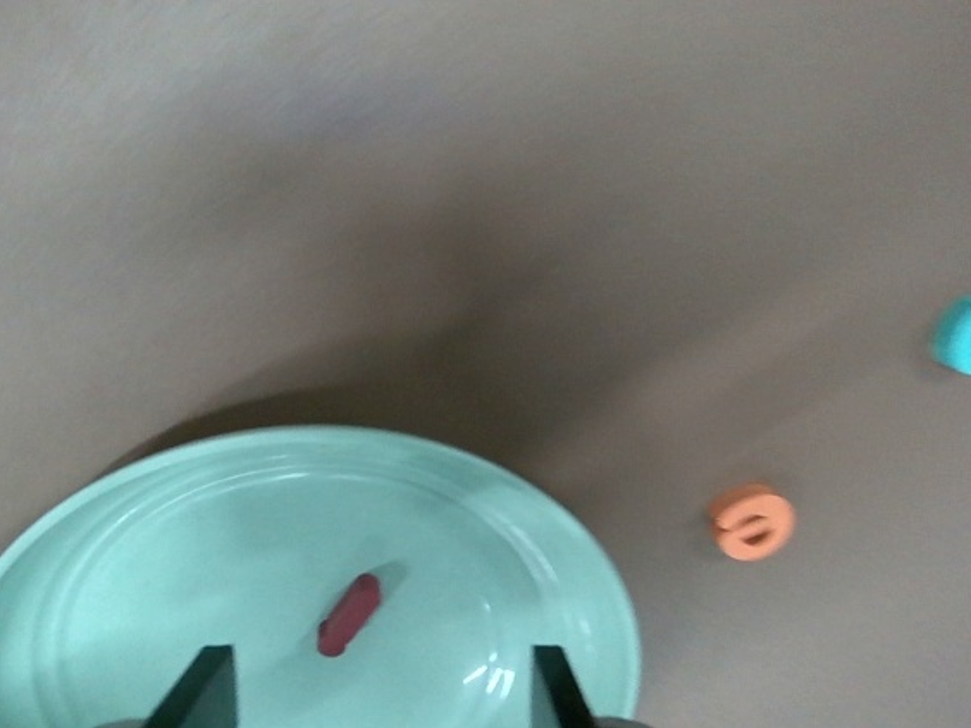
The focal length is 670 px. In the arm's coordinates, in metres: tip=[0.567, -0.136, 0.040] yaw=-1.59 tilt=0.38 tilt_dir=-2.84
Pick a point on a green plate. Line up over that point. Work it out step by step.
Green plate: pixel (95, 594)
Where the gripper would land: (374, 572)
Offset right in the image ≈ -0.079 m
Offset up in the image ≈ 0.002 m
Image right, in the arm's axes = (cos(yaw), sin(yaw)) = (cos(-1.59), sin(-1.59)) = (-0.019, -1.000)
Image up, in the arm's axes = (-sin(yaw), cos(yaw)) = (1.000, -0.019)
Move = offset right × image right + offset up × image up = -0.079 × (-0.019, -1.000) + 0.002 × (1.000, -0.019) = (0.004, 0.079) m
Target = tip + move = (0.567, -0.136) + (0.004, 0.079) = (0.571, -0.057) m
Distance to move = √(0.004² + 0.079²) = 0.079 m
Lined up before the move (within 0.02 m)? 0.079 ≥ 0.02, so no
